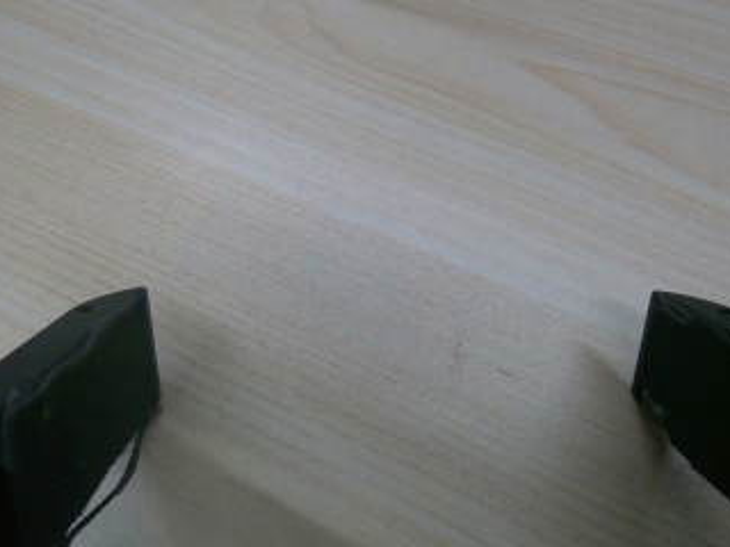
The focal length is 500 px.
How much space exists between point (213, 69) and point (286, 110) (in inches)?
1.03

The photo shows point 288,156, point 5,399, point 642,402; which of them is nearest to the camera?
point 5,399

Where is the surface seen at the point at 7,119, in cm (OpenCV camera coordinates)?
(-9.6, -4.1, 12.9)

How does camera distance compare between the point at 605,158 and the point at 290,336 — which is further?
the point at 605,158

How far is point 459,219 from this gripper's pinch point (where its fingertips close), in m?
0.027

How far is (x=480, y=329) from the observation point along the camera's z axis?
10.8cm

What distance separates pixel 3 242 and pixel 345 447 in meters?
0.093

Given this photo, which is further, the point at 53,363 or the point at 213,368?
the point at 213,368

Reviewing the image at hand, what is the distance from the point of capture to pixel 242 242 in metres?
0.116

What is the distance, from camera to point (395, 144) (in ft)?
0.422

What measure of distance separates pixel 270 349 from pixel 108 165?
6.6 cm

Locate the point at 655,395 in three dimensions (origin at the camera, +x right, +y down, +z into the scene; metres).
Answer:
(0.048, 0.020, 0.083)

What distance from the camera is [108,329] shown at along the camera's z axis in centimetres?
6.9

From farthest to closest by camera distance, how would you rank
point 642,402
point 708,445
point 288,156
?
point 288,156 → point 642,402 → point 708,445

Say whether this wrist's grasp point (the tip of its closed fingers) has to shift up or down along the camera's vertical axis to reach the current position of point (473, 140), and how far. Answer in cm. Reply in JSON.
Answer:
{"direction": "up", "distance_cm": 4.1}

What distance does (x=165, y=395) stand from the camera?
0.329 feet

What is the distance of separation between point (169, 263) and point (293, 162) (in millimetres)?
39

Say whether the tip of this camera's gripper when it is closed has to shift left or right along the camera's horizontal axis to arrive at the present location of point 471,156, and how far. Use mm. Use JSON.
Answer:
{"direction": "right", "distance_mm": 22}

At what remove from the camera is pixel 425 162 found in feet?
0.415

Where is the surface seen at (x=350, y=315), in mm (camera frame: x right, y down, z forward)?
(-3, 9, 109)

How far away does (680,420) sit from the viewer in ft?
0.258

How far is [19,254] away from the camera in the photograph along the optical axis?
11.2 centimetres

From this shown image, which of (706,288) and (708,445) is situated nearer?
(708,445)

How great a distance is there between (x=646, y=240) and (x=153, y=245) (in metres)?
0.116

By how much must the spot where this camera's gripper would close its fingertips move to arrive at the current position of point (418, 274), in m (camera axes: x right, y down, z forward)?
(0.007, -0.006, 0.001)

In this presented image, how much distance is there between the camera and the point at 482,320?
10.9cm

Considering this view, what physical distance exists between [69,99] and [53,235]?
4.3 centimetres
